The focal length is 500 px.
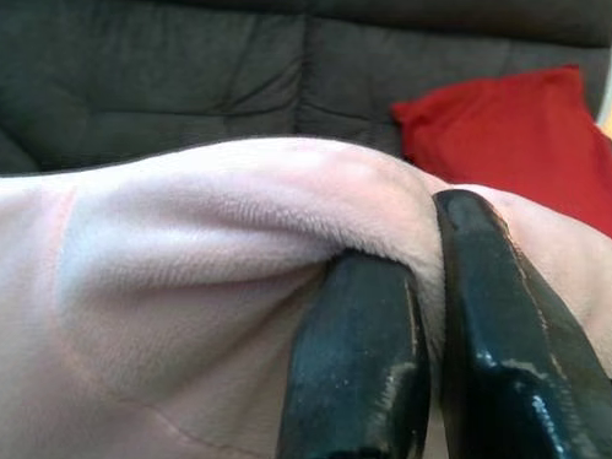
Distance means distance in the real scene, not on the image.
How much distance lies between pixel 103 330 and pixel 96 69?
0.881 m

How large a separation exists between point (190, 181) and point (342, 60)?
90.5 centimetres

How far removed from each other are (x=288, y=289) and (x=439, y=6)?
967mm

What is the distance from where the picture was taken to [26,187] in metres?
0.117

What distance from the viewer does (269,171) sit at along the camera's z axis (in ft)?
0.255

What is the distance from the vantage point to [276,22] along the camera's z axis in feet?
2.975

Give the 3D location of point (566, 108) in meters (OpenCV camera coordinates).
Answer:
(0.501, -0.233, 0.913)

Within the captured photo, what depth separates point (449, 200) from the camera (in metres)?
0.082

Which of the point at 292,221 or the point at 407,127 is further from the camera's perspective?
the point at 407,127

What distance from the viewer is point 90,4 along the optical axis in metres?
0.849

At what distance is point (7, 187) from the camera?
120 millimetres

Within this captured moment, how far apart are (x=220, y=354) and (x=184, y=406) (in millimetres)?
13

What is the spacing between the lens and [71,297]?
0.297 ft

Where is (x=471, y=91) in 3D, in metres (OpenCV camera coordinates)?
(0.322, -0.270, 0.936)

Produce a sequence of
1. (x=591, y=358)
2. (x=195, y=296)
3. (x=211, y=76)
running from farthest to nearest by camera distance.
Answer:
(x=211, y=76)
(x=195, y=296)
(x=591, y=358)

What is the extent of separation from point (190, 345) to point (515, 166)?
836 millimetres

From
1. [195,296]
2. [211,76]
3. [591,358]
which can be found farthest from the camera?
[211,76]

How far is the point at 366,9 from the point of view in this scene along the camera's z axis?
0.905m

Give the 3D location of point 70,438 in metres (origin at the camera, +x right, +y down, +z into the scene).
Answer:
(-0.044, 0.039, 0.095)

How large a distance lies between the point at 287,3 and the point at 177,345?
91.9 cm

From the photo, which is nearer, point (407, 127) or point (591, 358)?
point (591, 358)

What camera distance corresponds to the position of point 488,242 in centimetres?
6.9

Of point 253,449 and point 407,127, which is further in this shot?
point 407,127
